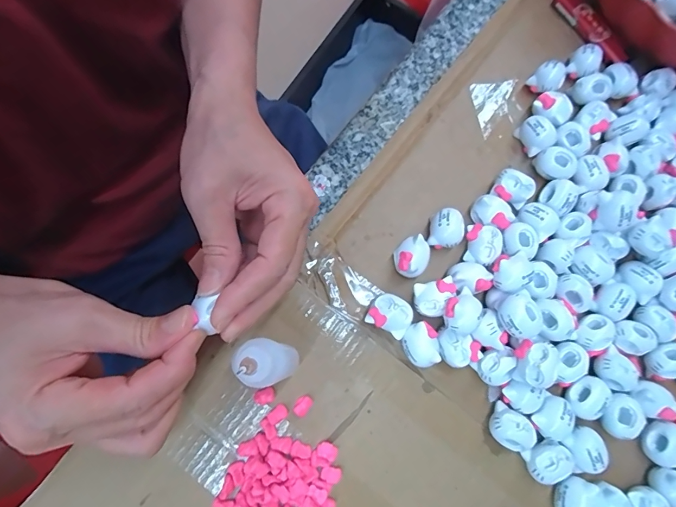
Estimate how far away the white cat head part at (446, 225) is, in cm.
26.0
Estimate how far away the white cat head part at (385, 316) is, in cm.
24.7
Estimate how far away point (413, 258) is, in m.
0.245
